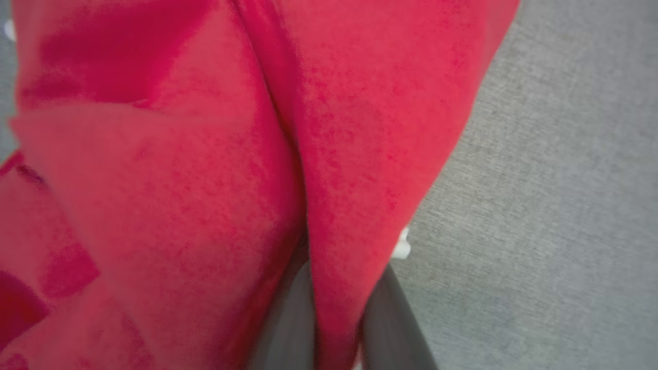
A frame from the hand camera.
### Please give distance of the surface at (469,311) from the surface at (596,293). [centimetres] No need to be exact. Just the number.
6

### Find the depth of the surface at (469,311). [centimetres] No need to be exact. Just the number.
11

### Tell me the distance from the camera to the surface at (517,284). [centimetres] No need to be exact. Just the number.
11

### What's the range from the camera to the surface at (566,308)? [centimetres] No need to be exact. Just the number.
11

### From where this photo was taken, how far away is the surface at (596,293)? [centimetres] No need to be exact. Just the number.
11

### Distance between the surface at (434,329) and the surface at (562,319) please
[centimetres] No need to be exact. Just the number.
6

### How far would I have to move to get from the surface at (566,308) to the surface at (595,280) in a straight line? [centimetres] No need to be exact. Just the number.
2

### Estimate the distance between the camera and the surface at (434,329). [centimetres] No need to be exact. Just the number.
11

